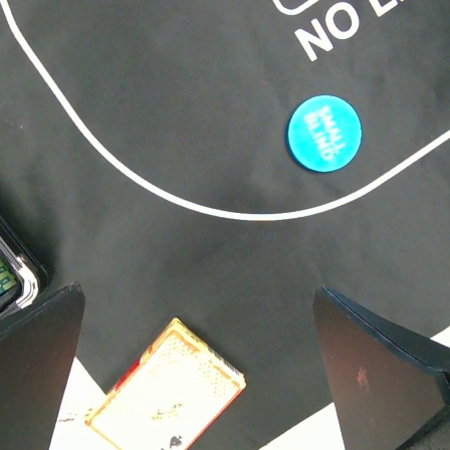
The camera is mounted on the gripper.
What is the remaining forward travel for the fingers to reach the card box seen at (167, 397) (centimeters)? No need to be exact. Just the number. 1
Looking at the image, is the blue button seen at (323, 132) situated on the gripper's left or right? right
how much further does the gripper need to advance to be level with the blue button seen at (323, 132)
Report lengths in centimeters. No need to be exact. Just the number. 15
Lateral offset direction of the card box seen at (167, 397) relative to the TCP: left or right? left
